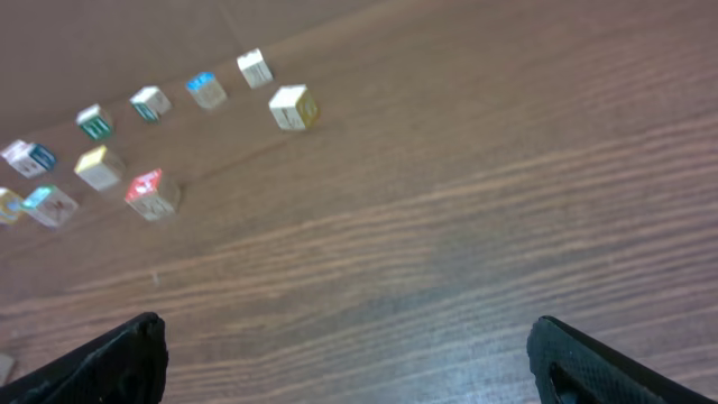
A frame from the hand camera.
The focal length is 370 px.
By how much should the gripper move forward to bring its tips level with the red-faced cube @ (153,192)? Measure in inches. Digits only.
8.2
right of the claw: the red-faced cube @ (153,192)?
No
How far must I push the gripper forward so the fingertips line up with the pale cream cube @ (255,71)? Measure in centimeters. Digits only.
38.2
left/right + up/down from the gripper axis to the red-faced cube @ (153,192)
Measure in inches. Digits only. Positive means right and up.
[-6.8, -2.0]
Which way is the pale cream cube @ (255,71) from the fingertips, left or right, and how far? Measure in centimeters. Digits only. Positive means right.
-12.2
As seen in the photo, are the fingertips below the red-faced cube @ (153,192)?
Yes
